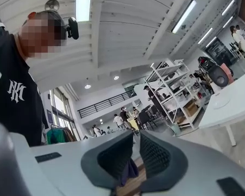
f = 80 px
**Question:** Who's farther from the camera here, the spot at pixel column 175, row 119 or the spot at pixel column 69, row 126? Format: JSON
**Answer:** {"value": "spot at pixel column 69, row 126"}

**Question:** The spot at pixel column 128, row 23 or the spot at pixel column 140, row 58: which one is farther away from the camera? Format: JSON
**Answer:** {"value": "spot at pixel column 140, row 58"}

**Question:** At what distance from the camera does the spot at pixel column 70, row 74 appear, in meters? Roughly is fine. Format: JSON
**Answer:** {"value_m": 2.2}

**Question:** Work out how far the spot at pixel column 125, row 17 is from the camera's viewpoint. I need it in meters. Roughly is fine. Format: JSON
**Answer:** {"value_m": 1.4}

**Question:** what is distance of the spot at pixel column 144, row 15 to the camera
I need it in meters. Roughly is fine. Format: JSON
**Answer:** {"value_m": 1.5}

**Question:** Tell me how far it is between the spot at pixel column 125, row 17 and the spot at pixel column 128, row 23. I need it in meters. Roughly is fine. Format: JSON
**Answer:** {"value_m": 0.2}

